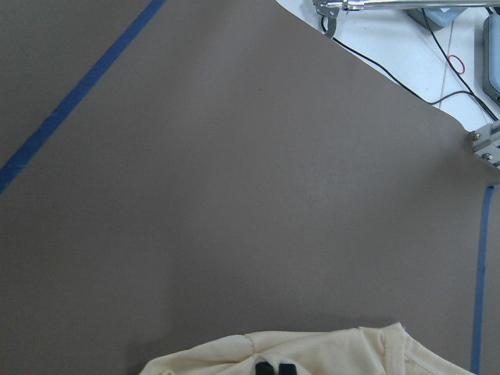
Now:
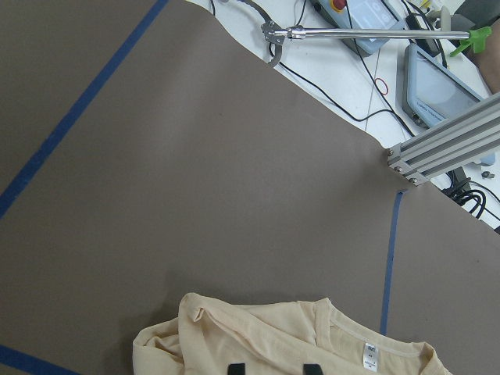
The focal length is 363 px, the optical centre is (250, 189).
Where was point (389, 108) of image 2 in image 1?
[467, 90]
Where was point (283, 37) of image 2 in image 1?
[337, 9]
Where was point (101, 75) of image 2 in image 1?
[115, 44]
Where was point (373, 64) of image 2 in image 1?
[446, 39]
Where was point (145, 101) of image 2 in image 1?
[167, 75]
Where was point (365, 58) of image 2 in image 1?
[436, 33]
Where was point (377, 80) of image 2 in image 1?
[451, 57]
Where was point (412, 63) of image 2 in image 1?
[495, 37]
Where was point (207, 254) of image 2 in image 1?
[240, 261]
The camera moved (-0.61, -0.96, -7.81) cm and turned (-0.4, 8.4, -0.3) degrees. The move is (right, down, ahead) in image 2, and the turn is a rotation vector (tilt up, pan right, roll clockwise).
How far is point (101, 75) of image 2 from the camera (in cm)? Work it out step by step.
Match in image 1: (115, 44)
Lens distortion: small
Without the rotation = (115, 44) rotated by (0.4, -8.4, 0.3) degrees = (51, 30)
Parallax in x = 51 - 101 = -50 px
Pixels from centre = 51 - 250 = -199 px
Depth = (focal length · move right - pixels from centre · move ahead) / parallax = (363 · (-0.61) - (-199) · (-7.81)) / (-50) = (-221.43 - 1554.19) / (-50) = -1775.62 / (-50) = 35.5 cm
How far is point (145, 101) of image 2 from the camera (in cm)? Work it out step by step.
Match in image 1: (167, 75)
Lens distortion: small
Without the rotation = (167, 75) rotated by (0.4, -8.4, 0.3) degrees = (109, 66)
Parallax in x = 109 - 145 = -36 px
Pixels from centre = 109 - 250 = -141 px
Depth = (focal length · move right - pixels from centre · move ahead) / parallax = (363 · (-0.61) - (-141) · (-7.81)) / (-36) = (-221.43 - 1101.21) / (-36) = -1322.64 / (-36) = 36.7 cm
